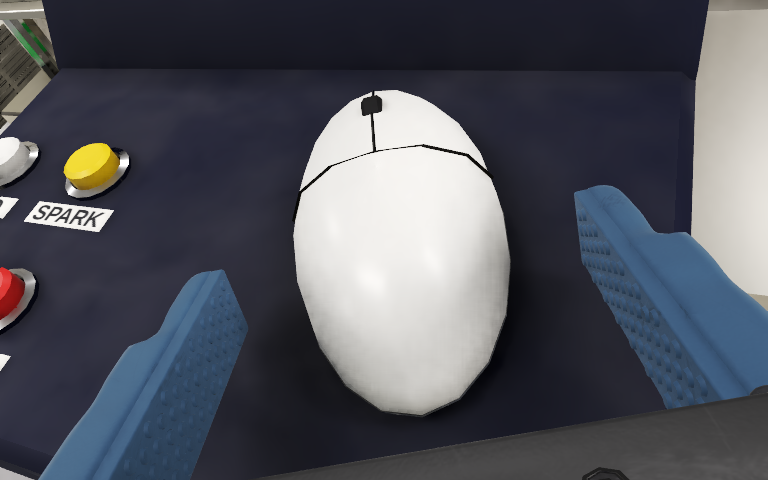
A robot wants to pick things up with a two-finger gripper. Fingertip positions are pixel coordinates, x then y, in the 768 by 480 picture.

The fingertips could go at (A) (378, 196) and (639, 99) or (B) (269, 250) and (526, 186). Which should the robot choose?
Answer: B

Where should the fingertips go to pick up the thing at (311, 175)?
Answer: [[269, 288], [539, 203]]

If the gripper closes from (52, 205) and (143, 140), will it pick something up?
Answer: Yes

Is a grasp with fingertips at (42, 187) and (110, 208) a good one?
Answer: No

